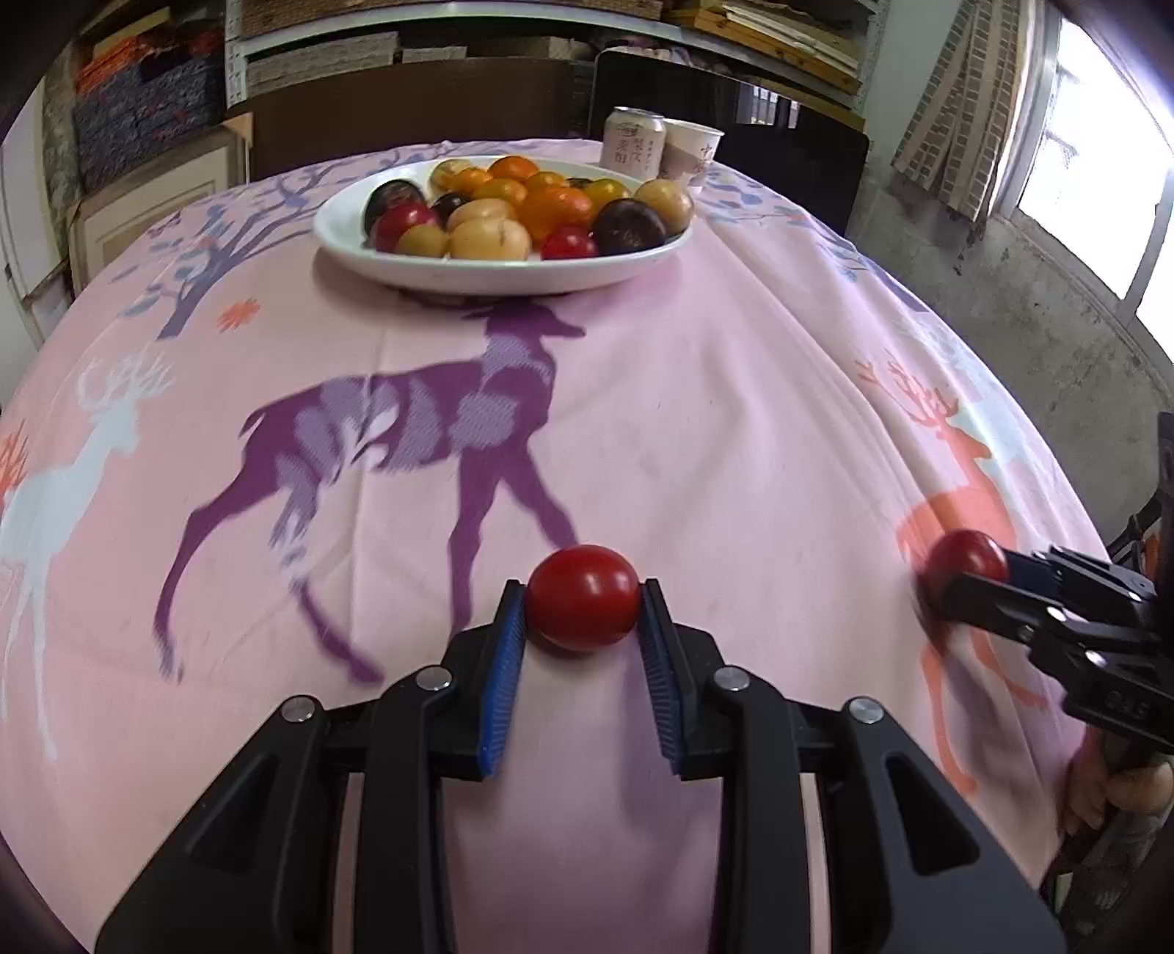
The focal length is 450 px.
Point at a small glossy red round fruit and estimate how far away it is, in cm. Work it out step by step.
Pixel: (584, 596)
Opposite edges: (528, 591), (639, 605)
Apparent span = √((639 − 528)² + (605 − 591)²) = 112 px
Physical span ≈ 2.9 cm
Distance from the camera = focal length × physical span / apparent span = 450 × 2.9 / 112 = 11.7 cm
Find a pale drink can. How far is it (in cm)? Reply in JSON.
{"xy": [633, 144], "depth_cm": 36.4}
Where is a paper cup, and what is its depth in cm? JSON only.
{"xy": [690, 151], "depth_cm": 38.3}
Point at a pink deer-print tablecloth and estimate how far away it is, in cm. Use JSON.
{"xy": [698, 412], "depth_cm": 19.2}
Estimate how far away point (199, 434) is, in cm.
14.8
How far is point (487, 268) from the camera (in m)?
0.181
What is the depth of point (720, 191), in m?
0.442
